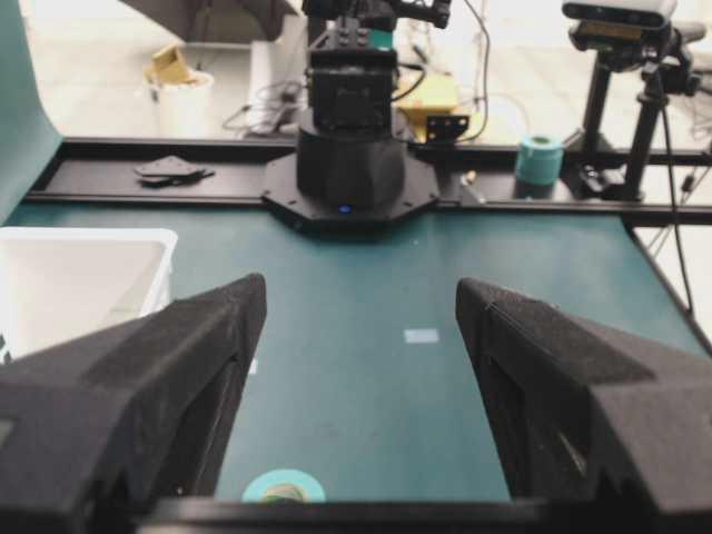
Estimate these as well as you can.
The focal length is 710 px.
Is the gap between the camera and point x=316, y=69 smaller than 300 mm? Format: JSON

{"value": false}

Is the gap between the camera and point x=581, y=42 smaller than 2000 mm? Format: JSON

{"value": true}

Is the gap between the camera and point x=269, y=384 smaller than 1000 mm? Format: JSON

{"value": true}

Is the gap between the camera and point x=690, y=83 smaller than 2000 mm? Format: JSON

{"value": true}

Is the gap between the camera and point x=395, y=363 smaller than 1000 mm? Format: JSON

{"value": true}

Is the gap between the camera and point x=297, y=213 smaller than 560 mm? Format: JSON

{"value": false}

